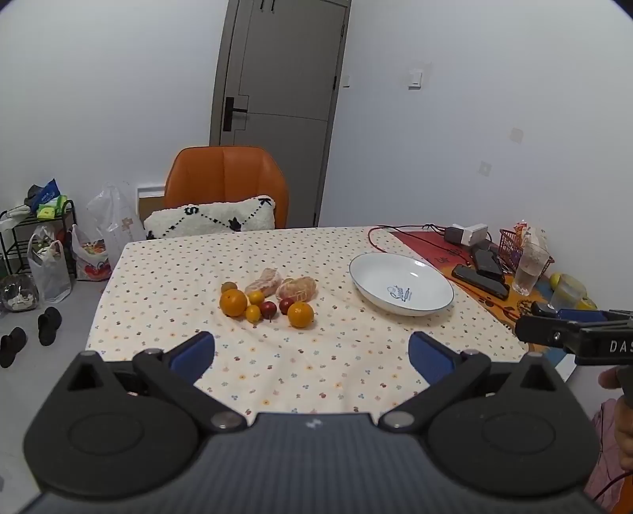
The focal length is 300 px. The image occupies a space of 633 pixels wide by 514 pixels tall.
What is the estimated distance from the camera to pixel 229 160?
106.3cm

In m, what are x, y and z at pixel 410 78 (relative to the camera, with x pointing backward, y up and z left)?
(-1.257, 0.971, -0.514)

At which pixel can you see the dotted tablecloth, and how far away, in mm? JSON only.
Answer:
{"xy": [316, 367], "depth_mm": 367}

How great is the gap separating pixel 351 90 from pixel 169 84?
1.22m

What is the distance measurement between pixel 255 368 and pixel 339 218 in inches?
71.50

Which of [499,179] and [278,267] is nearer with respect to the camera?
[278,267]

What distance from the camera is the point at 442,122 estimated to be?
3.752 feet

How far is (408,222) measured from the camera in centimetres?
145.2

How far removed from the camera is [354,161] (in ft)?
6.01

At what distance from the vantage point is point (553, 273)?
75.6 centimetres

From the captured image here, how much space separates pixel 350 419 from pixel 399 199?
1.55m

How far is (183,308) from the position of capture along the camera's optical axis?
1.404ft

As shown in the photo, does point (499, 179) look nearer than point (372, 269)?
No

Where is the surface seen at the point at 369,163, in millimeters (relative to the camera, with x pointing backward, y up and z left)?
(-1698, 609, -346)

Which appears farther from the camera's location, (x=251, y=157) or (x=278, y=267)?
(x=251, y=157)

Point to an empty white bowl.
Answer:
[364, 276]

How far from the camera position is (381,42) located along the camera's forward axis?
138.3 centimetres

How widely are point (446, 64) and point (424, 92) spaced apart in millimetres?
198

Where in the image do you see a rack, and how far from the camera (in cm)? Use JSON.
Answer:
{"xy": [71, 212], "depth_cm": 145.8}

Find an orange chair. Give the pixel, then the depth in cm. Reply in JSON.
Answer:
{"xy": [225, 178], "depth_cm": 106.9}

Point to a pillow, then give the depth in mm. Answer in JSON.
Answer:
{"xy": [209, 216], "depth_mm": 938}

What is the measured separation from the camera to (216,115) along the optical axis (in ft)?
5.52
